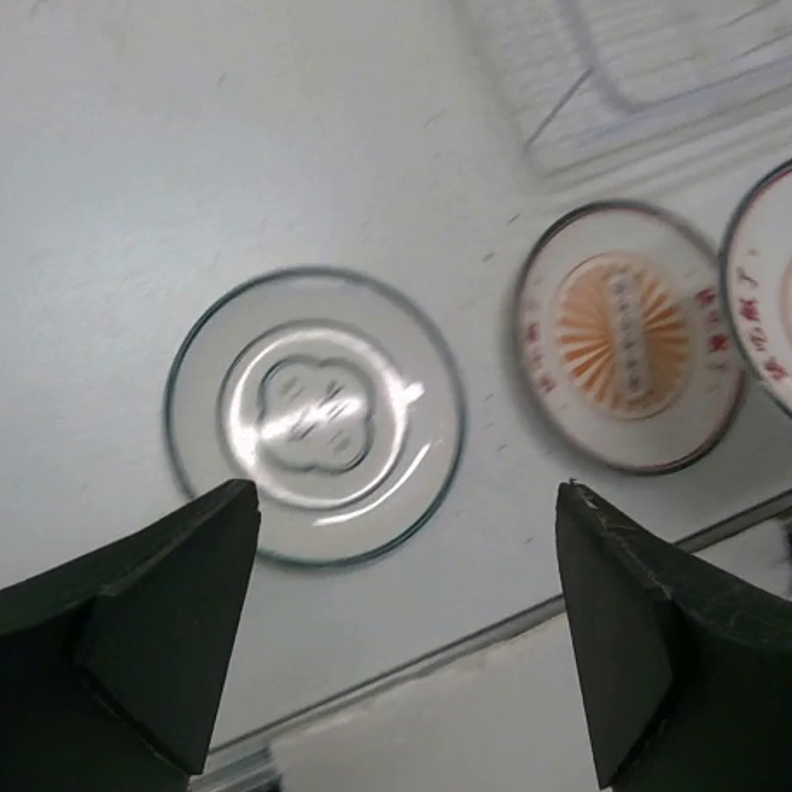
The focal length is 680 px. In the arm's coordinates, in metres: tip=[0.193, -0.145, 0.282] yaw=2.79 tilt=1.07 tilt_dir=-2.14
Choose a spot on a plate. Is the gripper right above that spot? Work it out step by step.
Plate: pixel (315, 384)
Going straight down, the gripper lands at: (254, 509)
Error right in the image: about 0.034 m
Error up in the image: about 0.078 m
Image right, in the arm's axes = (cos(yaw), sin(yaw)) = (cos(2.79), sin(2.79)) = (-0.939, 0.344)
Image up, in the arm's axes = (-sin(yaw), cos(yaw)) = (-0.344, -0.939)
Move = error right * image right + error up * image up = 0.034 * (-0.939, 0.344) + 0.078 * (-0.344, -0.939) = (-0.059, -0.062) m
Goal = tip + move = (0.193, -0.145) + (-0.059, -0.062) = (0.134, -0.207) m
Distance to move = sqrt((-0.059)^2 + (-0.062)^2) = 0.086 m
Lined up (within 0.02 m)? 0.086 >= 0.02, so no
